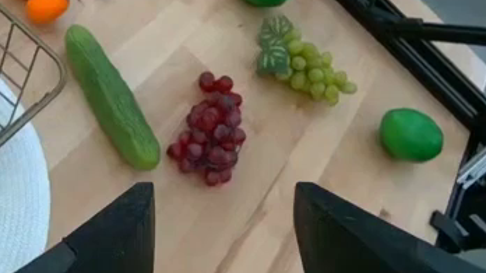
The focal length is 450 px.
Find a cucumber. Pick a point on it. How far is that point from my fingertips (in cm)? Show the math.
Where the fingertips would meet: pixel (224, 202), depth ≈ 11.0 cm
Cucumber: pixel (109, 95), depth ≈ 44.8 cm
Ahead = object depth − fingertip depth = 44.8 − 11.0 = 33.8 cm
Right of the fingertips ≈ -8.2 cm
Down from the fingertips ≈ -4.6 cm
Straight-line distance = √(ahead² + right² + down²) = √(33.8² + (-8.2)² + (-4.6)²) = 35.1 cm
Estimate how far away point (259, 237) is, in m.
0.491
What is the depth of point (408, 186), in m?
0.616
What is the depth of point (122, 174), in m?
0.454
